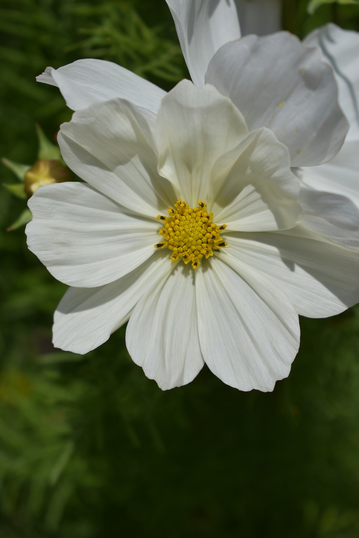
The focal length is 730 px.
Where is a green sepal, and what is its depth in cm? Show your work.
Position in the image: (47, 147)
Opposite edges: (36, 124), (57, 159)
Span in pixels = sqrt((57 - 36)^2 + (159 - 124)^2) = 41 px
True span: about 1.1 cm
Depth = focal length * true span / span in pixels = 730 * 1.1 / 41 = 19.6 cm
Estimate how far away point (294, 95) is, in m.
0.148
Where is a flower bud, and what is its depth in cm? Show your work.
Position in the image: (45, 175)
Opposite edges: (25, 182), (67, 168)
Span in pixels = sqrt((67 - 25)^2 + (182 - 168)^2) = 44 px
True span: about 1.1 cm
Depth = focal length * true span / span in pixels = 730 * 1.1 / 44 = 18.3 cm
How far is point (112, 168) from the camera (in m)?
0.164
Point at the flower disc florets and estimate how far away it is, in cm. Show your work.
Position in the image: (190, 233)
Opposite edges: (159, 214), (214, 249)
Span in pixels = sqrt((214 - 159)^2 + (249 - 214)^2) = 65 px
True span: about 1.6 cm
Depth = focal length * true span / span in pixels = 730 * 1.6 / 65 = 18.0 cm
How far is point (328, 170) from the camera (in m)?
0.189
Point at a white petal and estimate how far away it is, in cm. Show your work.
Position in the image: (283, 93)
Opposite edges: (228, 43), (340, 147)
Span in pixels = sqrt((340 - 228)^2 + (147 - 43)^2) = 153 px
True span: about 3.1 cm
Depth = focal length * true span / span in pixels = 730 * 3.1 / 153 = 14.8 cm
